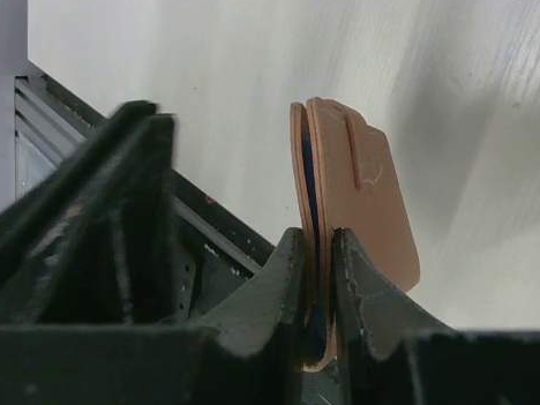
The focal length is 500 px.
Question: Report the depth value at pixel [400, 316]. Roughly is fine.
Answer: The distance between the lens and pixel [400, 316] is 3 in.

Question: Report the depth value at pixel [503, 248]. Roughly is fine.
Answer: The distance between the lens and pixel [503, 248] is 9 in.

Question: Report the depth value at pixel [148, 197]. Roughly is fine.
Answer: The distance between the lens and pixel [148, 197] is 7 in.

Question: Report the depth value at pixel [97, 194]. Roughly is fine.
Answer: The distance between the lens and pixel [97, 194] is 7 in.

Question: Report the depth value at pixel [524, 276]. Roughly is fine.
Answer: The distance between the lens and pixel [524, 276] is 9 in.

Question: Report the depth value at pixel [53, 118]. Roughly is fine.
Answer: The distance between the lens and pixel [53, 118] is 24 in.

